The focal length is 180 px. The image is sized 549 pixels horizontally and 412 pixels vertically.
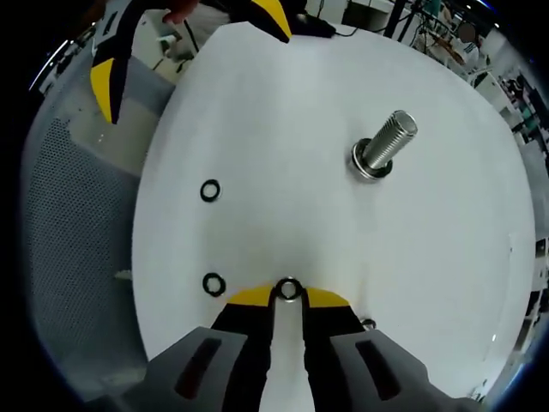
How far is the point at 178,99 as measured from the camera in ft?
0.55

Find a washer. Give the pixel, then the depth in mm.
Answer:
[290, 288], 123 mm

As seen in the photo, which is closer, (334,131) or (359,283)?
(359,283)

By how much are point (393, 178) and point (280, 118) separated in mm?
117

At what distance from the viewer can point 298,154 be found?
0.15 meters

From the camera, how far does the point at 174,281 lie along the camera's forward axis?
125 millimetres

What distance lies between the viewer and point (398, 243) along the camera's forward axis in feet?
0.42

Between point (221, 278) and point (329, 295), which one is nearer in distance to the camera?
point (329, 295)

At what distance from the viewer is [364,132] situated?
151mm

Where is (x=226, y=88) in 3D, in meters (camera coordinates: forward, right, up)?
(0.167, -0.061, 0.137)

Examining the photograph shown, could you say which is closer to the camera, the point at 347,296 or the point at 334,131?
the point at 347,296

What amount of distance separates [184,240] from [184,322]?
0.236ft

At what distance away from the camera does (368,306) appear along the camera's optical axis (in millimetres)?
117

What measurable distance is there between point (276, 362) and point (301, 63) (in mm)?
320

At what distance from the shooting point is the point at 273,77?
0.17 m

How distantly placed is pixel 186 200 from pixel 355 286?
153 mm

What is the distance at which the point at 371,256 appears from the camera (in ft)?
0.41

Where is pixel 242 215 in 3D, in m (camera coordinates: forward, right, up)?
(0.135, -0.029, -0.005)
